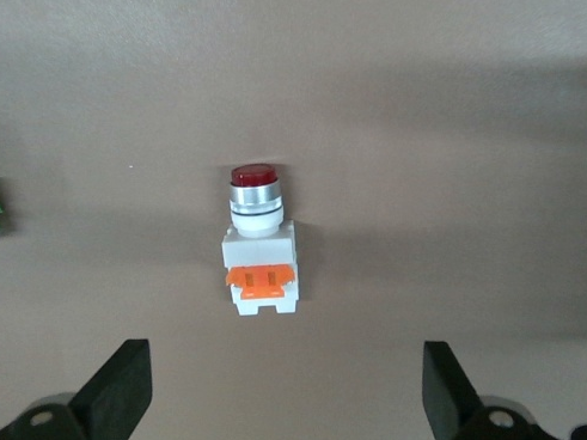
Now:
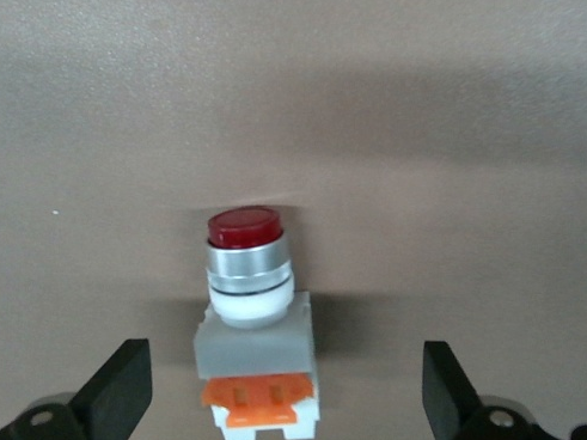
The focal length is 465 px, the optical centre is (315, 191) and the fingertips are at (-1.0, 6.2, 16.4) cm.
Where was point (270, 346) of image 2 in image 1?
[268, 248]
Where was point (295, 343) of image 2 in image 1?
[284, 246]
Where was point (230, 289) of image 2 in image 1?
[244, 212]
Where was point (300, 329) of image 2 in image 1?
[287, 237]
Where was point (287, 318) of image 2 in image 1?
[279, 232]
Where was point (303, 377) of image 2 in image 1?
[288, 267]
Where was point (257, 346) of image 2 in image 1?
[260, 247]
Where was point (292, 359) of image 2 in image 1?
[282, 255]
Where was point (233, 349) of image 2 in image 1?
[246, 249]
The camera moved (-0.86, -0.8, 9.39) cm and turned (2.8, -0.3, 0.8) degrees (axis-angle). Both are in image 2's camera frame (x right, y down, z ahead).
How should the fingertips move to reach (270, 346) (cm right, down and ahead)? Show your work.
Match in image 1: (268, 248)
Lens distortion: small
Without the rotation = (268, 248) rotated by (-2.8, 0.3, -0.8) degrees = (271, 272)
Shift in y = 272 - 346 = -74 px
Pixels from centre = 272 - 191 = 81 px
Depth = (focal length × move down - pixels from centre × move ahead) / shift = (465 × (-0.8) - 81 × 9.39) / (-74) = (-372 - 760.59) / (-74) = -1132.59 / (-74) = 15.3 cm
Right of the camera = (x - centre x) × depth / focal length = (270 - 315) × 15.3 / 465 = -1.5 cm
Down from the camera = (y - centre y) × depth / focal length = (346 - 191) × 15.3 / 465 = 5.1 cm
From the fingertips = (right, down, depth) - fingertips = (-1.5, 5.1, 15.3) - (-1.0, 6.2, 16.4) = (-0.5, -1.1, -1.1) cm
Between the fingers? maybe
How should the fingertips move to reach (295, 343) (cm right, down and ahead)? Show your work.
Match in image 1: (284, 246)
Lens distortion: small
Without the rotation = (284, 246) rotated by (-2.8, 0.3, -0.8) degrees = (287, 270)
Shift in y = 270 - 343 = -73 px
Pixels from centre = 270 - 191 = 79 px
Depth = (focal length × move down - pixels from centre × move ahead) / shift = (465 × (-0.8) - 79 × 9.39) / (-73) = (-372 - 741.81) / (-73) = -1113.81 / (-73) = 15.3 cm
Right of the camera = (x - centre x) × depth / focal length = (295 - 315) × 15.3 / 465 = -0.7 cm
Down from the camera = (y - centre y) × depth / focal length = (343 - 191) × 15.3 / 465 = 5.0 cm
From the fingertips = (right, down, depth) - fingertips = (-0.7, 5.0, 15.3) - (-1.0, 6.2, 16.4) = (0.3, -1.2, -1.1) cm
Between the fingers? maybe
